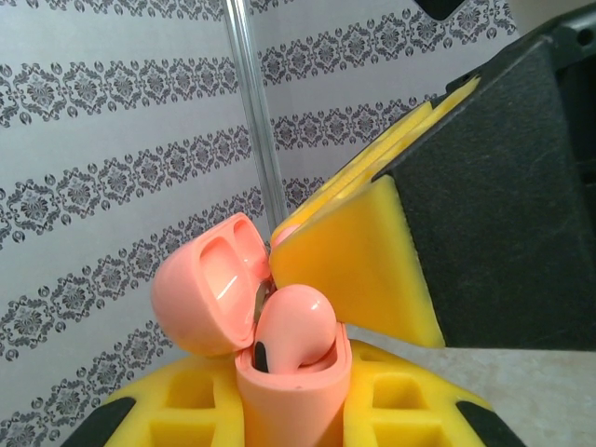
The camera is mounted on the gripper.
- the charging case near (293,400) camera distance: 6.0 centimeters
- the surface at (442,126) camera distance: 6.2 centimeters
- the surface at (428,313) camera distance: 6.9 centimeters
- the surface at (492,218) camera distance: 6.5 centimeters
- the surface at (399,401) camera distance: 7.3 centimeters
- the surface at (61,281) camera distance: 49.4 centimeters
